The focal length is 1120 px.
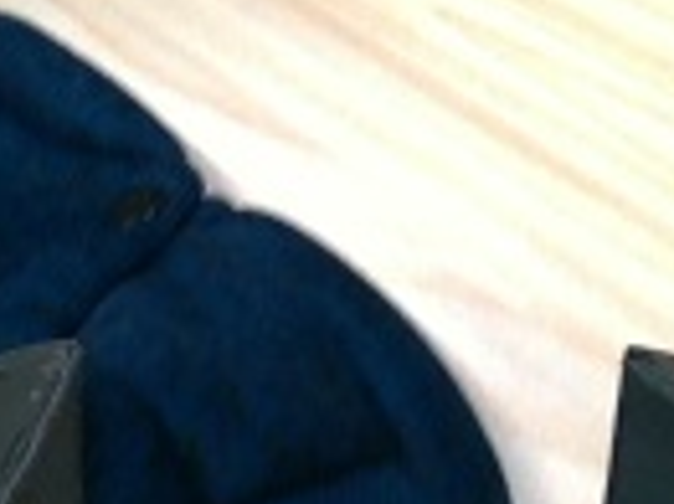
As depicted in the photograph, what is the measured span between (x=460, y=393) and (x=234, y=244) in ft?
0.16

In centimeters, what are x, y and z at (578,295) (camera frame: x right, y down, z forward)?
(4.5, 0.9, 21.7)

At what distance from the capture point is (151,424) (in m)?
0.17

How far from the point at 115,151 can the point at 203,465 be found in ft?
0.25

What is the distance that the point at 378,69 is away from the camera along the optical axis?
251mm

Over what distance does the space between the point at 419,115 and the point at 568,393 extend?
0.07 m

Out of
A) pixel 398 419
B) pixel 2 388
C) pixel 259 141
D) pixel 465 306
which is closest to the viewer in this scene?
pixel 2 388

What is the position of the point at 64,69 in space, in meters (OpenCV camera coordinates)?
(-0.057, -0.038, 0.231)

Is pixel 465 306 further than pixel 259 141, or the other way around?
pixel 259 141

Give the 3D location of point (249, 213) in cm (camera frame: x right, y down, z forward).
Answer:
(-1.7, -0.7, 21.5)

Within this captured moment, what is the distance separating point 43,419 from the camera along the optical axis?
8.7 centimetres

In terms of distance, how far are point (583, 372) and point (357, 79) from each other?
3.29 inches

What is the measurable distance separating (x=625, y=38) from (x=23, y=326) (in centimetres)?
14.6

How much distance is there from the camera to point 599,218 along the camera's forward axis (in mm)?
227

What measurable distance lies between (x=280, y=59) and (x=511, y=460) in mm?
106

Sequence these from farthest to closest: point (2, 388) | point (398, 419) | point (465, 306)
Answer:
point (465, 306)
point (398, 419)
point (2, 388)

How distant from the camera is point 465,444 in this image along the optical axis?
18.8 cm

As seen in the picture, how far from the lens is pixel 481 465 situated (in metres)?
0.19

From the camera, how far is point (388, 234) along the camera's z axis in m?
0.23

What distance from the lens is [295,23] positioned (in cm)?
25.9

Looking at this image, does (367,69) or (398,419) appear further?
(367,69)

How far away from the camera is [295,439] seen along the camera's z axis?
0.587 feet

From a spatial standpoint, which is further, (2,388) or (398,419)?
(398,419)
